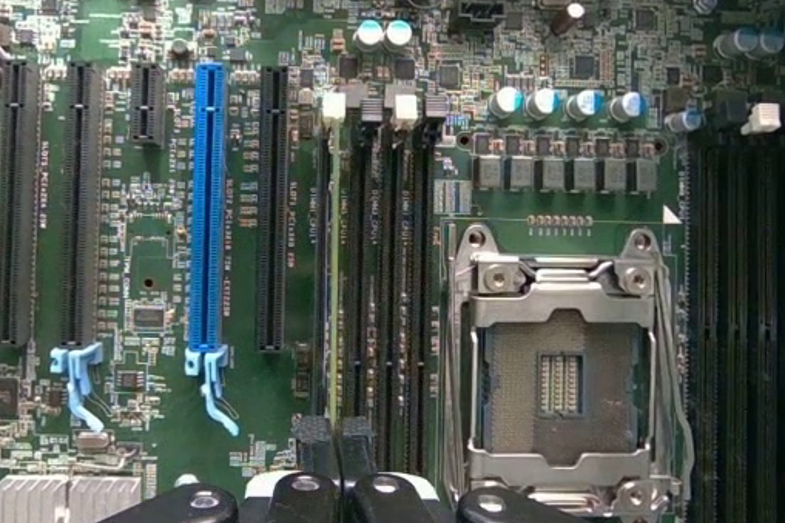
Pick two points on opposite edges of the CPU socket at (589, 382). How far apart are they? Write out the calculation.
Actual size ≈ 7.7 cm
Edge pixels: (444, 382), (676, 382)
Apparent size = 676 − 444 = 232 px
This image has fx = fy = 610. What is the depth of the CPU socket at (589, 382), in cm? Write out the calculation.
Depth = focal length × actual size / apparent size = 610 × 7.7 / 232 = 20.2 cm
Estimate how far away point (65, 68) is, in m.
0.199
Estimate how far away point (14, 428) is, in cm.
19.5
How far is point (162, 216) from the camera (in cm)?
19.8
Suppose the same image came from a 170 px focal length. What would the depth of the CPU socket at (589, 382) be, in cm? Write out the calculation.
Depth = focal length × actual size / apparent size = 170 × 7.7 / 232 = 5.6 cm
